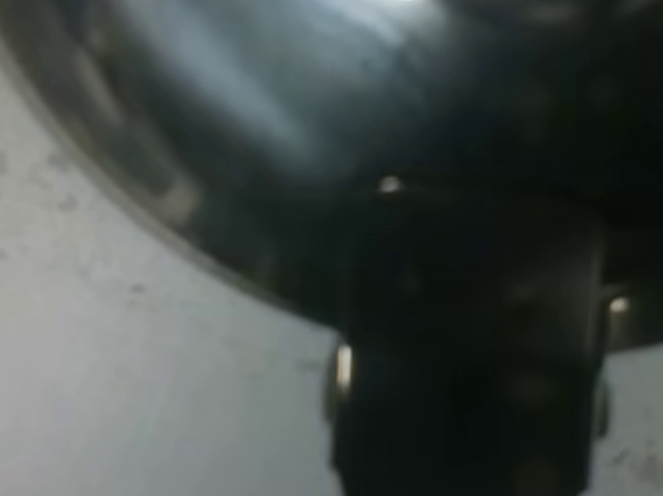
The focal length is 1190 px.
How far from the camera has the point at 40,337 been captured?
18.0cm

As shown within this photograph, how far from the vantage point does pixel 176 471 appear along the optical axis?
186 millimetres

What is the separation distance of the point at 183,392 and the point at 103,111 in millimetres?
44

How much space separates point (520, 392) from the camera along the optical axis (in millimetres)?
76

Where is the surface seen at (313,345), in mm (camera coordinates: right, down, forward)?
(-3, 14, 177)

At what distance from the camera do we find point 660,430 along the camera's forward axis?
0.177m

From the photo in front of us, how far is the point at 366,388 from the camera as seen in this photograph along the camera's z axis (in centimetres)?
7.7

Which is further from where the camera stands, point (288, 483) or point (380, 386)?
point (288, 483)

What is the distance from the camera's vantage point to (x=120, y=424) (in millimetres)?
184

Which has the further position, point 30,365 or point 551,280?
point 30,365

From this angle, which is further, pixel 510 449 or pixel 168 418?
pixel 168 418

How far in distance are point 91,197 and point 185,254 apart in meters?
0.015

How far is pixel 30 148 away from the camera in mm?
171

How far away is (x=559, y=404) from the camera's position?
76mm

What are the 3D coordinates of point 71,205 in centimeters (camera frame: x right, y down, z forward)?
(-3.6, -0.6, 17.3)

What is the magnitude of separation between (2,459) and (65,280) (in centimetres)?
3.2

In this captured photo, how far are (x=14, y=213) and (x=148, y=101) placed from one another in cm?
2.7

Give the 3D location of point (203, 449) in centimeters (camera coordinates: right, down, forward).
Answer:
(-1.9, 3.1, 18.4)

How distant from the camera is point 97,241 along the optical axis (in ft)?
0.573
